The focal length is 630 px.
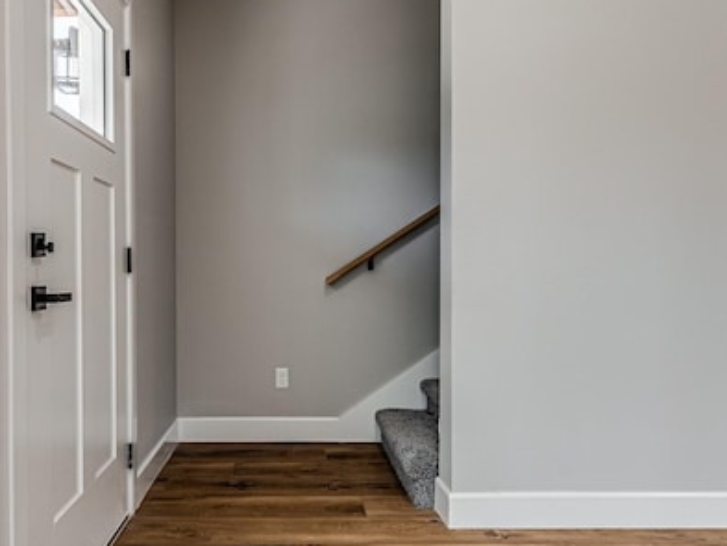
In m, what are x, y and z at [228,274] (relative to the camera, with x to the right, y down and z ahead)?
(-0.73, 0.01, 3.34)

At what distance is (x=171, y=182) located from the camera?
125 inches

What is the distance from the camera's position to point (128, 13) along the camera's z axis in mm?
2294

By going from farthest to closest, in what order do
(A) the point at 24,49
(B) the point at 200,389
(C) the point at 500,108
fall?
(B) the point at 200,389 > (C) the point at 500,108 > (A) the point at 24,49

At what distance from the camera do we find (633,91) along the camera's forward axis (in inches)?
94.7

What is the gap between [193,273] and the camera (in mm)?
3302

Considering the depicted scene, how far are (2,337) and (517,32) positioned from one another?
1.96 meters

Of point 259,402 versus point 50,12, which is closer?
point 50,12

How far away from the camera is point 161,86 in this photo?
2963mm

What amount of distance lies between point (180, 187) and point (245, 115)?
0.52 m

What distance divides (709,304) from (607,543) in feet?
3.01

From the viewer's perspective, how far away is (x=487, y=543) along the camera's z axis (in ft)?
7.21

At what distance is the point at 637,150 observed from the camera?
2405mm

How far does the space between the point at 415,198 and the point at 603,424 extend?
60.7 inches

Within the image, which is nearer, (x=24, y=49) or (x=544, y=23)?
(x=24, y=49)

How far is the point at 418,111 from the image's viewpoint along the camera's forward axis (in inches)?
136

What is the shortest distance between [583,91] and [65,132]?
175 centimetres

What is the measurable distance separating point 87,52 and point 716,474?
8.59 ft

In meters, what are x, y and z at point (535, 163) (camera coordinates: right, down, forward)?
(0.60, -0.38, 2.35)

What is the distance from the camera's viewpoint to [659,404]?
95.1 inches

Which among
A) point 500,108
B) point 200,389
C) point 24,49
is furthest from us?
point 200,389

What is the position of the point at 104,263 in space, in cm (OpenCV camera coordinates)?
(-86, -3, 201)

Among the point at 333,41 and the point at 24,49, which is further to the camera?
the point at 333,41
